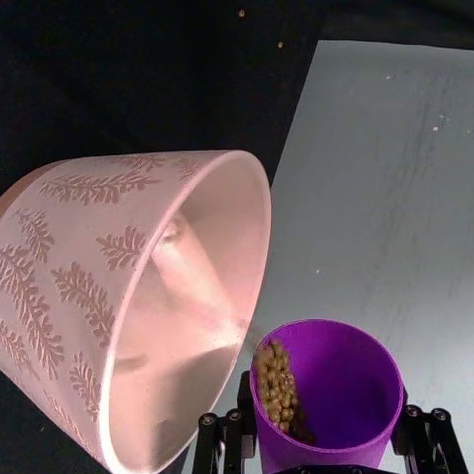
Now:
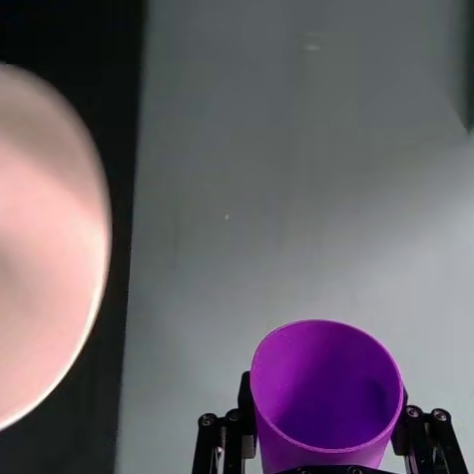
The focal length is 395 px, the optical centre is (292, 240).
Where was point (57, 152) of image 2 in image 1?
[248, 212]
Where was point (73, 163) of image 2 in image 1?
[257, 223]
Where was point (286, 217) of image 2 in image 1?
[377, 284]
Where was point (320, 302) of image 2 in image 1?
hidden
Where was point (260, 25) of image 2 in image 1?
[389, 99]
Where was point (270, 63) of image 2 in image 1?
[391, 135]
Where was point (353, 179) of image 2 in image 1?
[453, 262]
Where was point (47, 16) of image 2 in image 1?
[239, 83]
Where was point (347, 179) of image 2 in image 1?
[447, 260]
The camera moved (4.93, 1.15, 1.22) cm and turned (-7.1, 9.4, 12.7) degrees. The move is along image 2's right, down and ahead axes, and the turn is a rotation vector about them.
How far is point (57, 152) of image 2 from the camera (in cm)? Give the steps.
In image 1: (248, 212)
Lens distortion: small
Without the rotation = (248, 212) rotated by (7.1, -9.4, -12.7) degrees = (169, 179)
Parallax in x = 169 - 57 = 112 px
Pixels from centre = 169 - 292 = -123 px
Depth = (focal length * move right - pixels from centre * move ahead) / parallax = (395 * 4.93 - (-123) * 1.22) / 112 = (1947.35 - (-150.06)) / 112 = 2097.41 / 112 = 18.7 cm
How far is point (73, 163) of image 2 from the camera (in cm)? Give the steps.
In image 1: (257, 223)
Lens distortion: small
Without the rotation = (257, 223) rotated by (7.1, -9.4, -12.7) degrees = (181, 188)
Parallax in x = 181 - 73 = 108 px
Pixels from centre = 181 - 292 = -111 px
Depth = (focal length * move right - pixels from centre * move ahead) / parallax = (395 * 4.93 - (-111) * 1.22) / 108 = (1947.35 - (-135.42)) / 108 = 2082.77 / 108 = 19.3 cm
